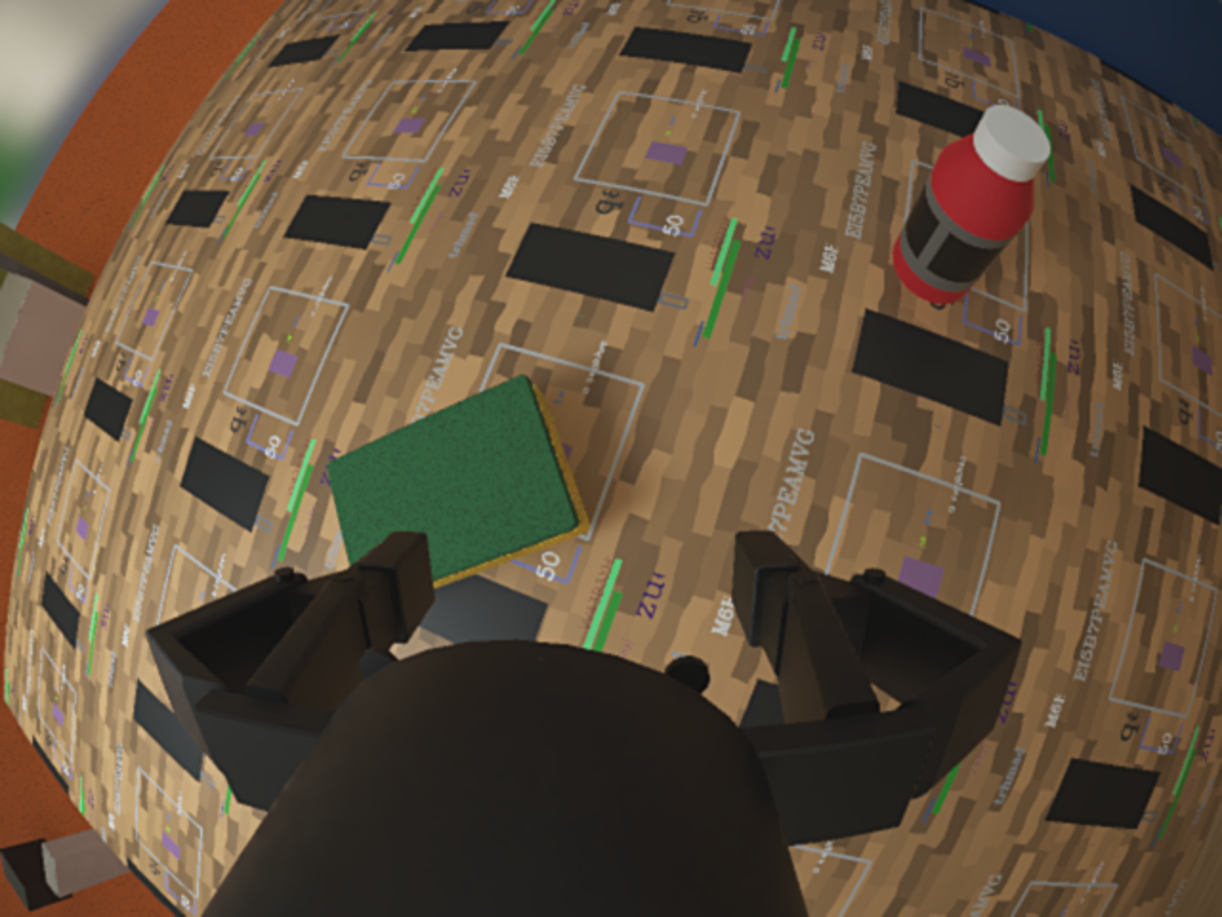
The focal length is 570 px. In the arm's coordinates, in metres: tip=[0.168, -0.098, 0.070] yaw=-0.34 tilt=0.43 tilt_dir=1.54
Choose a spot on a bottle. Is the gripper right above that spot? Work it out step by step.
Bottle: at (970, 207)
Going straight down, the gripper lands at: (634, 569)
Gap right in the picture ≈ 0.150 m
Gap up in the picture ≈ 0.135 m
Picture right, in the arm's axes = (cos(yaw), sin(yaw)) = (cos(-0.34), sin(-0.34)) = (0.943, -0.333)
Picture up, in the arm's axes = (-sin(yaw), cos(yaw)) = (0.333, 0.943)
Move = gap right × picture right + gap up × picture up = 0.150 × (0.943, -0.333) + 0.135 × (0.333, 0.943) = (0.186, 0.077) m
New position = tip + move = (0.168, -0.098) + (0.186, 0.077) = (0.354, -0.021) m
Length of the move = √(0.186² + 0.077²) = 0.201 m
Lined up (within 0.02 m)? 0.201 ≥ 0.02, so no
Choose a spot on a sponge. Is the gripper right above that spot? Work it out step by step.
Sponge: at (464, 484)
Going straight down, the gripper lands at: (634, 569)
Gap right in the picture ≈ -0.071 m
Gap up in the picture ≈ 0.036 m
Picture right, in the arm's axes = (cos(yaw), sin(yaw)) = (cos(-0.34), sin(-0.34)) = (0.943, -0.333)
Picture up, in the arm's axes = (-sin(yaw), cos(yaw)) = (0.333, 0.943)
Move = gap right × picture right + gap up × picture up = -0.071 × (0.943, -0.333) + 0.036 × (0.333, 0.943) = (-0.055, 0.058) m
New position = tip + move = (0.168, -0.098) + (-0.055, 0.058) = (0.113, -0.040) m
Length of the move = √((-0.055)² + 0.058²) = 0.080 m
Lined up (within 0.02 m)? 0.080 ≥ 0.02, so no
